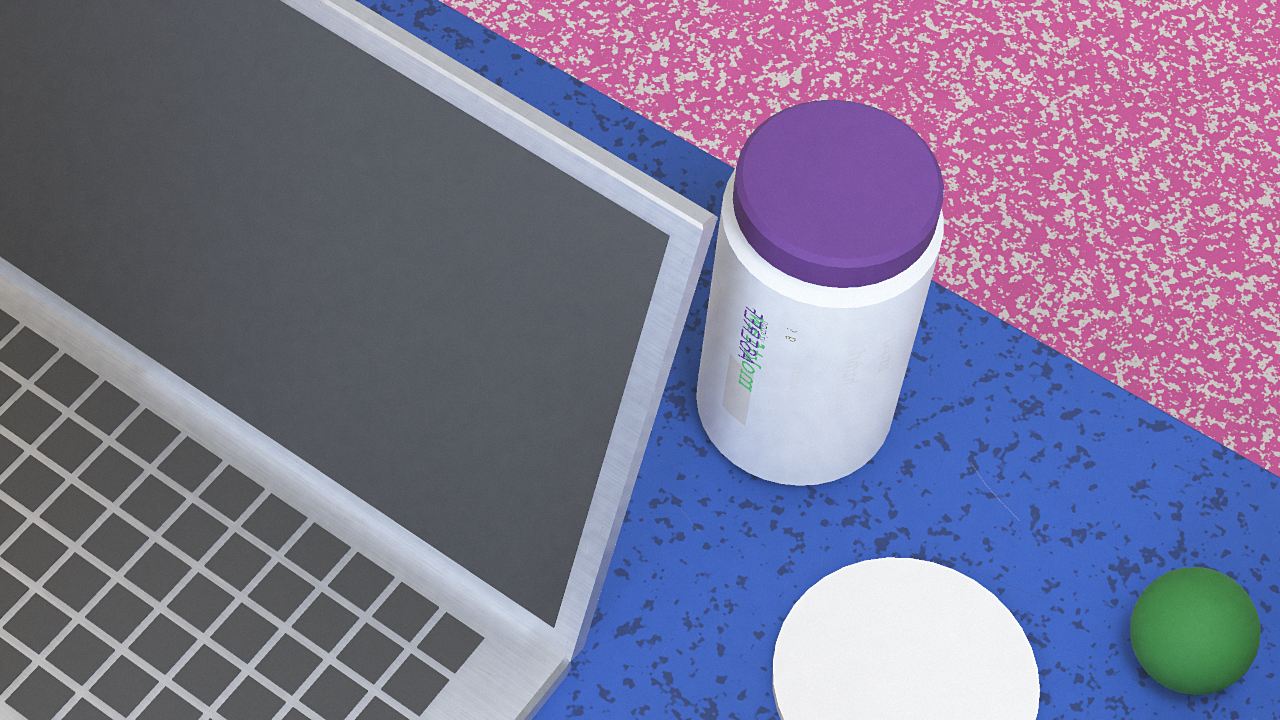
Operator: Which is nearer to us in this shot, the ball located at column 1195, row 630 or point column 1270, row 25?
Robot: The ball located at column 1195, row 630
Operator: Which is nearer to us in this shot, point column 922, row 345 or the jar located at column 817, row 289?
Robot: The jar located at column 817, row 289
Operator: what is distance of point column 525, row 638 to the camera
Robot: Approximately 31 inches
Operator: Guess how far point column 950, row 663 is from the lens.
Robot: Approximately 31 inches
Operator: From the jar located at column 817, row 289, how far is point column 525, row 638?
Robot: Approximately 6 inches
Operator: Tell me the distance from the camera to point column 673, row 381.
Robot: Approximately 34 inches
